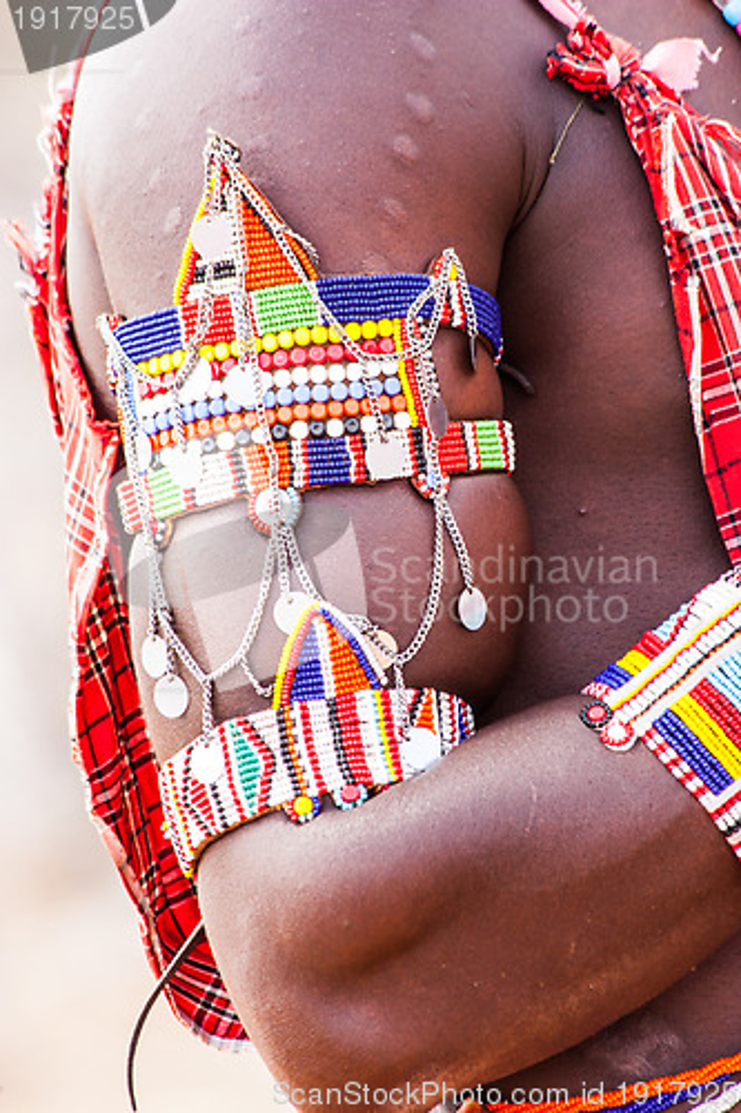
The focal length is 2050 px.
Question: What is the longest measurement of the beaded shoulder ornament at pixel x=272, y=441? In cm, please. Number only.
Answer: 18.7

Question: Does a 25 centimeters opening suffice to grasp the beaded shoulder ornament at pixel x=272, y=441 across its width? Answer yes or no.
Answer: yes

Question: Looking at the picture, what's the actual width of the triangular beaded pendant at pixel x=325, y=660? In cm, please. Number only.
Answer: 2.7

Question: How much distance separates the camera from the triangular beaded pendant at pixel x=325, y=660? In cm, please. Number only.
Answer: 56.2

